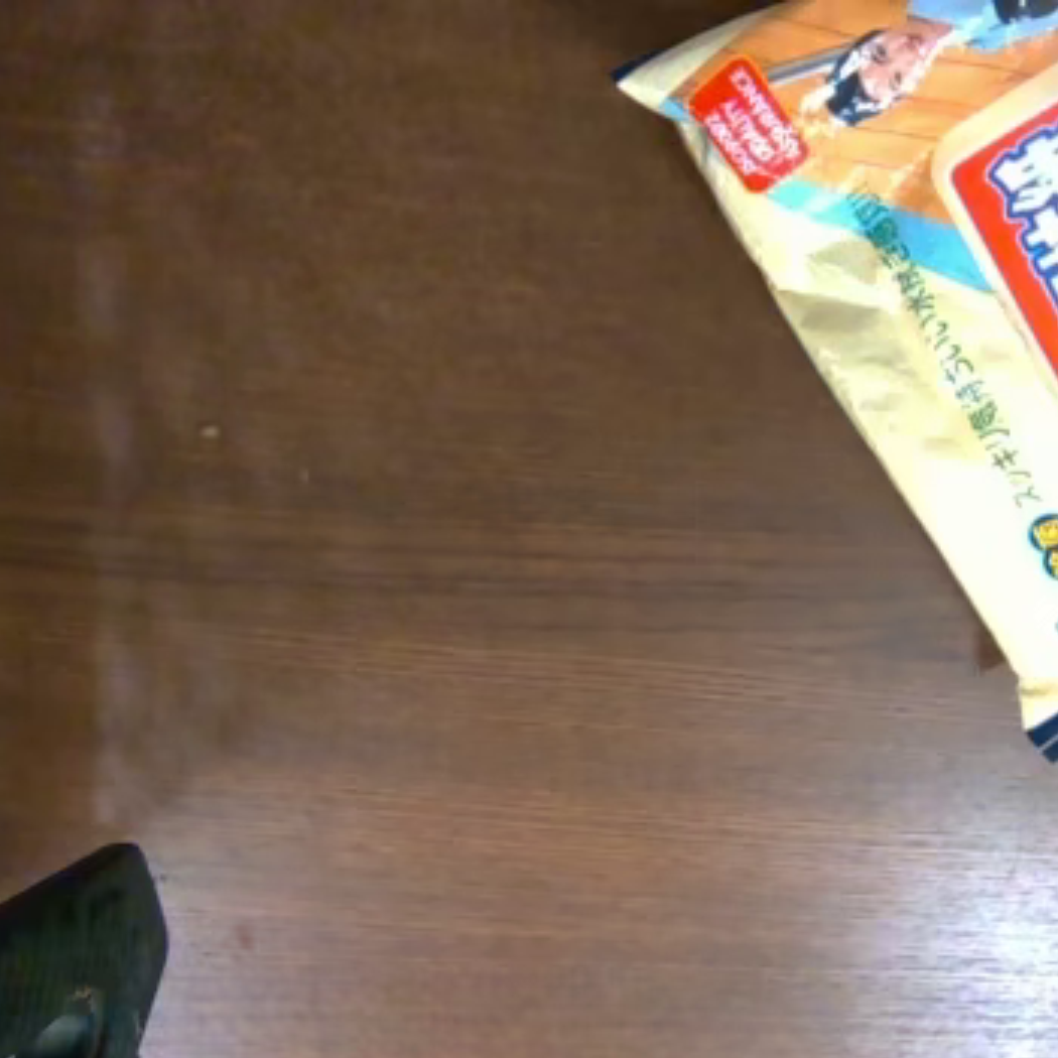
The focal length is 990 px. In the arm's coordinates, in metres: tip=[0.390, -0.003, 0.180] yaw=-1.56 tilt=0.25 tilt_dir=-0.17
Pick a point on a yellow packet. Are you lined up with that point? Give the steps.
Yellow packet: pixel (971, 161)
Where the gripper would land: (616, 526)
Gap right in the picture ≈ 0.084 m
Gap up in the picture ≈ 0.094 m
Picture right, in the arm's axes = (cos(yaw), sin(yaw)) = (cos(-1.56), sin(-1.56)) = (0.011, -1.000)
Picture up, in the arm's axes = (-sin(yaw), cos(yaw)) = (1.000, 0.011)
Move = gap right · picture right + gap up · picture up = 0.084 · (0.011, -1.000) + 0.094 · (1.000, 0.011) = (0.095, -0.083) m
Goal = tip + move = (0.390, -0.003) + (0.095, -0.083) = (0.485, -0.086) m
Length of the move = √(0.095² + (-0.083)²) = 0.126 m
Lined up (within 0.02 m)? 0.126 ≥ 0.02, so no
